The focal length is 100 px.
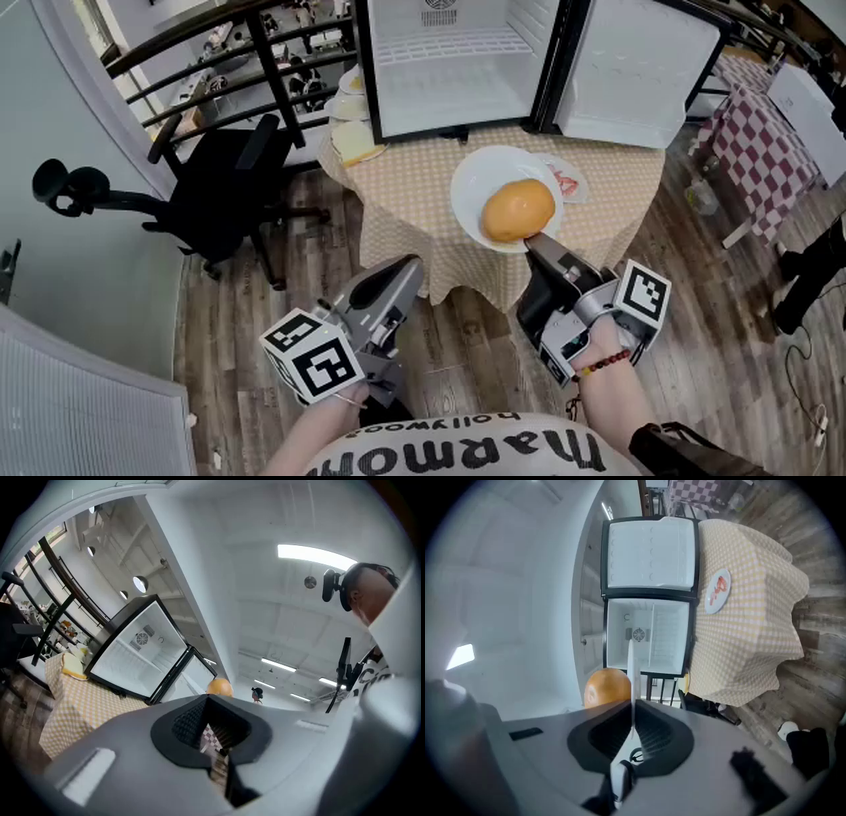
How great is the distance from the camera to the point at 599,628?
4115mm

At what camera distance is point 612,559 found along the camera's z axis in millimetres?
391

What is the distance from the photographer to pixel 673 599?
1.548ft

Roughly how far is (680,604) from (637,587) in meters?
0.238

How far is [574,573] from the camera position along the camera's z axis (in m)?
1.290

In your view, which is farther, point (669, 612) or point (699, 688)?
point (669, 612)

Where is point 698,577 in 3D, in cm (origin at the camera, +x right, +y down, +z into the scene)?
(28.5, -31.9, 36.5)

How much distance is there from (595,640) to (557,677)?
2.380m

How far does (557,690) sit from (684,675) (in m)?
2.296

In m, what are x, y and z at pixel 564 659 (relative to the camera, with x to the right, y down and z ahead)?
(-1.204, 0.192, 1.542)

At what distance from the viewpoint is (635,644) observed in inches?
29.37

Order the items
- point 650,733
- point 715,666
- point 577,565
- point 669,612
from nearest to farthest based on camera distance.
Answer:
point 650,733, point 715,666, point 669,612, point 577,565

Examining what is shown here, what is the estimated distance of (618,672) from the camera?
0.127m

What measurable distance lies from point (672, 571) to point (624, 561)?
0.732ft

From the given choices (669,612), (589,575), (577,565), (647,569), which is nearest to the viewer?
(647,569)

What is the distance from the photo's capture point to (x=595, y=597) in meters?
3.503

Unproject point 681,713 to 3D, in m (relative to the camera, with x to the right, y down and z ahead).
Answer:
(0.038, 0.054, 0.072)

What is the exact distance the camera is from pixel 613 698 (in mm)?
111

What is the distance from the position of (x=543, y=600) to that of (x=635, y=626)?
200.9cm

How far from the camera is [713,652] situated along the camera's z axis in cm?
33.3

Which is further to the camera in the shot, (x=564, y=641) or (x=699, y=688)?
(x=564, y=641)

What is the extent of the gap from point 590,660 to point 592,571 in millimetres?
3308

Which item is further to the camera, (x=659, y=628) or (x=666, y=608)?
(x=659, y=628)
